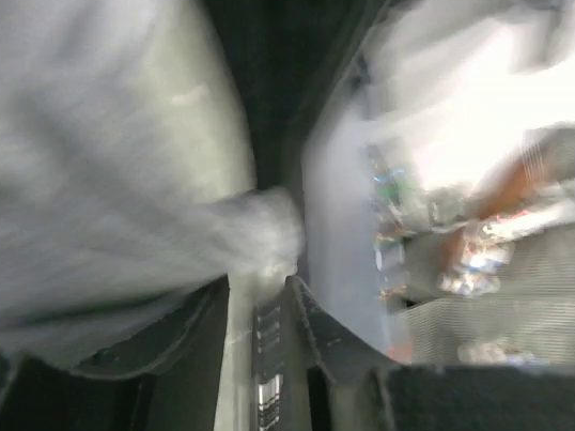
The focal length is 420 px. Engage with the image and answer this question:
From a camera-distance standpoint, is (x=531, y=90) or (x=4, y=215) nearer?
(x=4, y=215)

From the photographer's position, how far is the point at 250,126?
0.112m

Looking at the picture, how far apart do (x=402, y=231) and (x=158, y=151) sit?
0.925 meters

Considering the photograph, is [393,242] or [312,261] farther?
[393,242]

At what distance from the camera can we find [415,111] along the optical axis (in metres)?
1.294

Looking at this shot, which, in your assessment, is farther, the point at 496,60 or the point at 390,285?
the point at 496,60

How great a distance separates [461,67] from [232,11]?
124.2 centimetres

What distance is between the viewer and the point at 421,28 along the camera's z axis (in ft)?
3.458

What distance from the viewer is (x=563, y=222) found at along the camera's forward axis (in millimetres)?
955

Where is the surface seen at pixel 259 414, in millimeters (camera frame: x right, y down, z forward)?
(-23, 160, 327)

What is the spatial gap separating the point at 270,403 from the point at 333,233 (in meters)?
0.279

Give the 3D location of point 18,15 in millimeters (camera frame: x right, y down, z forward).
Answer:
(-116, -86, 179)

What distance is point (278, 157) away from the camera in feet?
0.385

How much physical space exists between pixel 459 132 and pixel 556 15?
2.008ft

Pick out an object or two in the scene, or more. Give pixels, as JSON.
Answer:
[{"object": "garment", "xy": [92, 169]}]

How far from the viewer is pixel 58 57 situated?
19.4cm

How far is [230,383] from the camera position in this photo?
297 millimetres

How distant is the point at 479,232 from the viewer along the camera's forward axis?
98.2 centimetres
